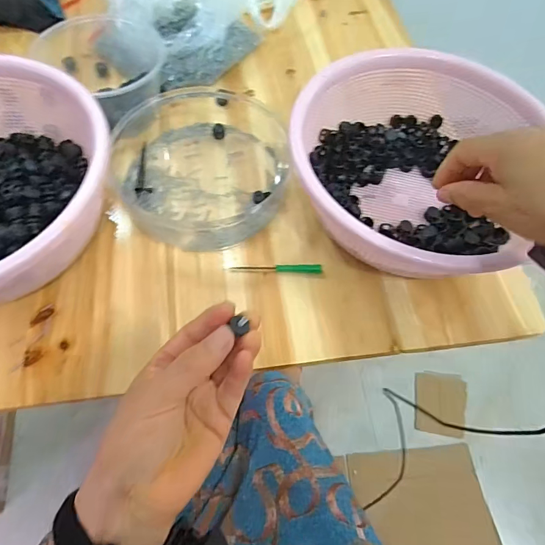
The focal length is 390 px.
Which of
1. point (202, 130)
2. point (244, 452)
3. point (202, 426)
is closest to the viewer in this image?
point (202, 426)

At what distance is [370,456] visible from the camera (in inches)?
41.35

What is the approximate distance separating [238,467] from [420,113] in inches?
21.78

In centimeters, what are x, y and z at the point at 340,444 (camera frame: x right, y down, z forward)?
(19.1, 48.4, 110.7)

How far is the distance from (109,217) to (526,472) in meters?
1.285

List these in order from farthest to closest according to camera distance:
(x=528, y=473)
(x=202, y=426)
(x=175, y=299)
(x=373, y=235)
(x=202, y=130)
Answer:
(x=528, y=473), (x=202, y=130), (x=175, y=299), (x=373, y=235), (x=202, y=426)

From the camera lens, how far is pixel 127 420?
228 mm

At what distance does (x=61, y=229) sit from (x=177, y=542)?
250 mm

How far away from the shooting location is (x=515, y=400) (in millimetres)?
1183

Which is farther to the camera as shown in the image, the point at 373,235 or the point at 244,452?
the point at 244,452

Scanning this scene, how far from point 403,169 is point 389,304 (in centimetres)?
19.1

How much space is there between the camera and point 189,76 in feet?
1.749

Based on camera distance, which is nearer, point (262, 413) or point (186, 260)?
point (186, 260)

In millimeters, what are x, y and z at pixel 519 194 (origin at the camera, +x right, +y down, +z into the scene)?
(159, -50, 250)

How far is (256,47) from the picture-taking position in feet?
1.967

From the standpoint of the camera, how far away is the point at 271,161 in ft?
1.609

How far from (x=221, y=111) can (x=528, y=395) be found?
117.6 centimetres

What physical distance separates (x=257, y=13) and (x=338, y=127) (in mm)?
262

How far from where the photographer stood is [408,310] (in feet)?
1.361

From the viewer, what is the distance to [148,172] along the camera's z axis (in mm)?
469

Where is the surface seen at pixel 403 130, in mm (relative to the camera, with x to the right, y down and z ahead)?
(169, -184, 504)

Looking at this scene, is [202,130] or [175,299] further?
[202,130]

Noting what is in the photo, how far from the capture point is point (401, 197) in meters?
0.474
